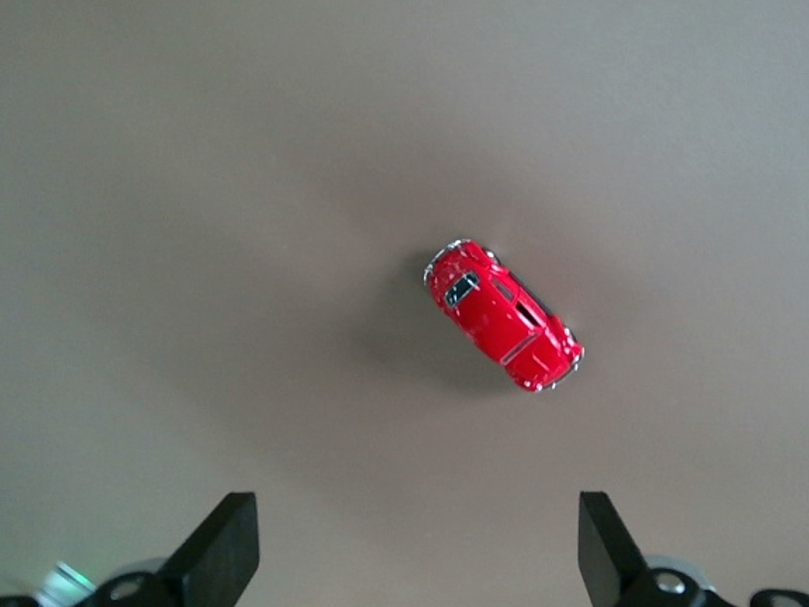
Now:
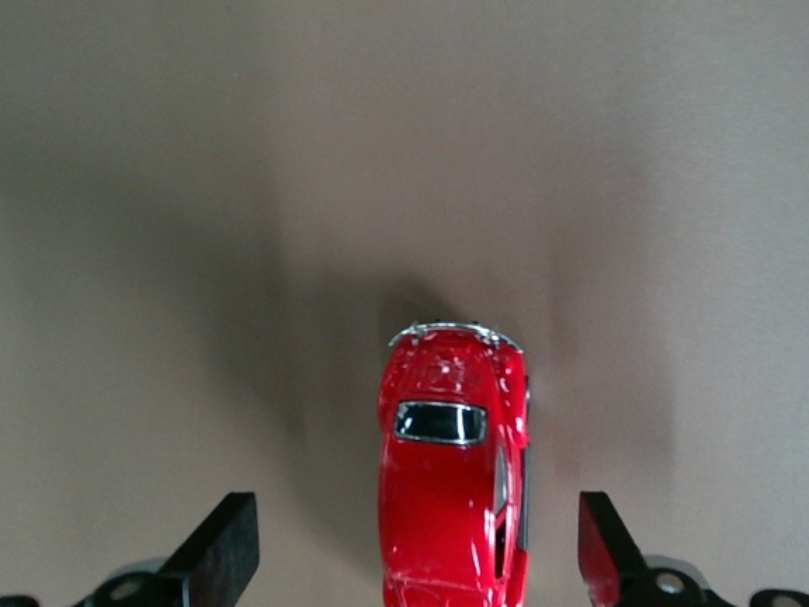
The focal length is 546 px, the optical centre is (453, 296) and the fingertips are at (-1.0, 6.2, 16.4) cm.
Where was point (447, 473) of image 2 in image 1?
[482, 301]
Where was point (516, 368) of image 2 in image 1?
[473, 246]
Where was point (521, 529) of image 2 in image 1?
[543, 304]
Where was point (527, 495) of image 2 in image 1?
[534, 290]
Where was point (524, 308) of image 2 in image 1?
[461, 225]
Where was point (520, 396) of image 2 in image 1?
[484, 254]
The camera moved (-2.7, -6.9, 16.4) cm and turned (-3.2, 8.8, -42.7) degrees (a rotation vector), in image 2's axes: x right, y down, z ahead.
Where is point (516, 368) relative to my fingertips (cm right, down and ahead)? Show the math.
In image 1: (473, 246)
Lens distortion: small
Corrected for the turn = (473, 246) rotated by (3.2, -8.8, 42.7) degrees = (436, 215)
Disparity in y = 215 − 368 = -153 px
Pixels from centre = 215 − 296 = -81 px
Depth = (focal length × move down − pixels from centre × move ahead) ÷ disparity = (546 × (-6.9) − (-81) × 16.4) ÷ (-153) = (-3767.4 − (-1328.4)) ÷ (-153) = -2439 ÷ (-153) = 15.9 cm
Right of the camera = (x − centre x) × depth ÷ focal length = (516 − 453) × 15.9 ÷ 546 = 1.8 cm
Down from the camera = (y − centre y) × depth ÷ focal length = (368 − 296) × 15.9 ÷ 546 = 2.1 cm
Offset = (right, down, depth) − fingertips = (1.8, 2.1, 15.9) − (-1.0, 6.2, 16.4) = (2.8, -4.1, -0.5) cm
Would closing now pinch that exact spot? no
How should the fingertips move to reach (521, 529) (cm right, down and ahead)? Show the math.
In image 1: (543, 304)
Lens distortion: small
Corrected for the turn = (543, 304) rotated by (3.2, -8.8, 42.7) degrees = (448, 305)
Disparity in y = 305 − 529 = -224 px
Pixels from centre = 305 − 296 = 9 px
Depth = (focal length × move down − pixels from centre × move ahead) ÷ disparity = (546 × (-6.9) − 9 × 16.4) ÷ (-224) = (-3767.4 − 147.6) ÷ (-224) = -3915 ÷ (-224) = 17.5 cm
Right of the camera = (x − centre x) × depth ÷ focal length = (521 − 453) × 17.5 ÷ 546 = 2.2 cm
Down from the camera = (y − centre y) × depth ÷ focal length = (529 − 296) × 17.5 ÷ 546 = 7.5 cm
Offset = (right, down, depth) − fingertips = (2.2, 7.5, 17.5) − (-1.0, 6.2, 16.4) = (3.2, 1.3, 1.1) cm
Would closing now pinch that exact spot? maybe
